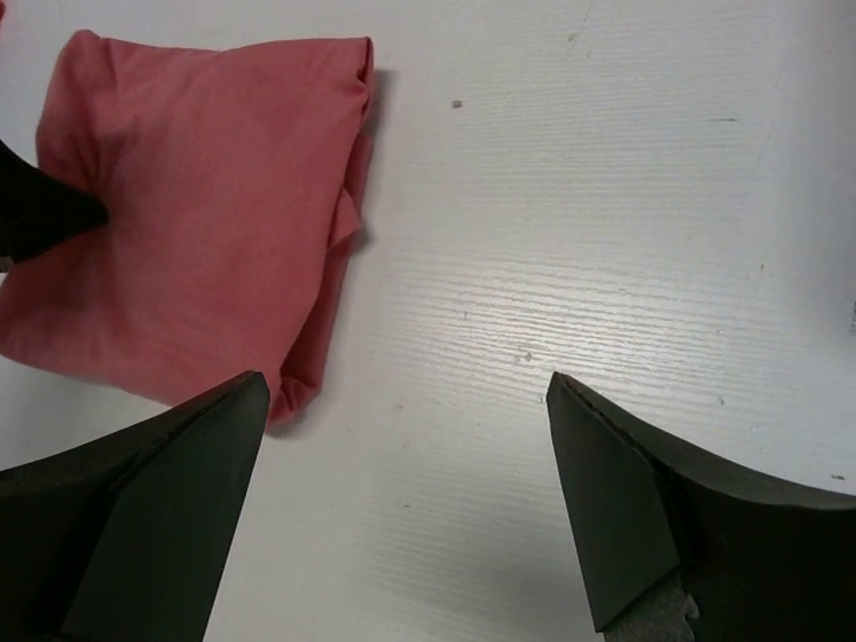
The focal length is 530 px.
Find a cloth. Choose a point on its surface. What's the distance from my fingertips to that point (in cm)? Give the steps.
Where the fingertips would meet: at (406, 387), depth ~ 14.9 cm
Cloth: at (224, 159), depth ~ 33.4 cm
Ahead = object depth - fingertip depth = 33.4 - 14.9 = 18.5 cm
Right of the fingertips ~ -12.5 cm
Down from the fingertips ~ -12.5 cm
Total distance = sqrt(ahead**2 + right**2 + down**2) = sqrt(18.5**2 + (-12.5)**2 + (-12.5)**2) = 25.6 cm
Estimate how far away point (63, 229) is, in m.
0.34
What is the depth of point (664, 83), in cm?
27.1
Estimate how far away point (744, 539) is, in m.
0.06
